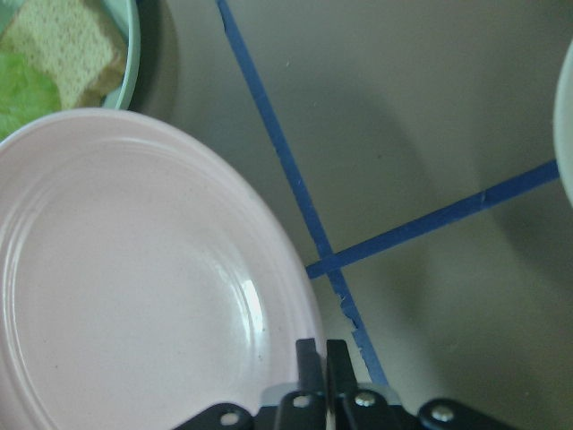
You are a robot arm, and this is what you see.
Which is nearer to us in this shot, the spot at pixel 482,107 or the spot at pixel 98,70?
The spot at pixel 482,107
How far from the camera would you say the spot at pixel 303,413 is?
108 millimeters
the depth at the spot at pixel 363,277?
258 millimeters
